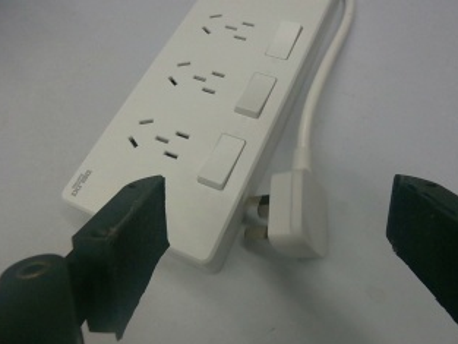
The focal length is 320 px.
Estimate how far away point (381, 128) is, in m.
0.188
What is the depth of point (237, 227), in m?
0.163
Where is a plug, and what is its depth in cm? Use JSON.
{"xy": [294, 232], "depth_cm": 13.0}
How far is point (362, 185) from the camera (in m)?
0.174
